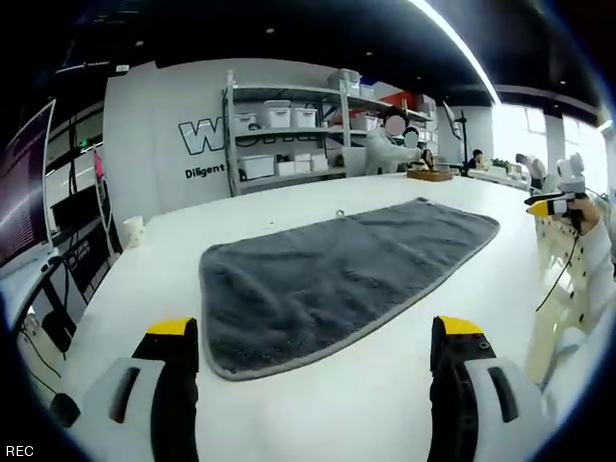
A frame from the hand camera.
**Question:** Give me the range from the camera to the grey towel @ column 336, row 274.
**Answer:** 28.6 cm.

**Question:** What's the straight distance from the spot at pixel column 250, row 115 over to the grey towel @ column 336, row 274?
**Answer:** 226.6 cm.

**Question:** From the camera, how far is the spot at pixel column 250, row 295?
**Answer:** 24.7 cm.

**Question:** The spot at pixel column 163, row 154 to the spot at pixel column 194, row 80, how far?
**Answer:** 108.7 cm.

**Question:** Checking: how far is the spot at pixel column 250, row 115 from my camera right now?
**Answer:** 195.5 cm.

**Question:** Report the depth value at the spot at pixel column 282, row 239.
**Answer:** 42.1 cm.

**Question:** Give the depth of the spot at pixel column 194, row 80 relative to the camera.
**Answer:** 179.5 cm.

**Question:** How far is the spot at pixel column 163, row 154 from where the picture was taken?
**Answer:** 188.5 cm.

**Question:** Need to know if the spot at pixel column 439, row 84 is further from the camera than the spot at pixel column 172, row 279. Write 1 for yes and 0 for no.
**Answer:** 1

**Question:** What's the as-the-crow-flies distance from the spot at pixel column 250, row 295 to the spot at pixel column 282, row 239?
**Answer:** 18.8 cm.

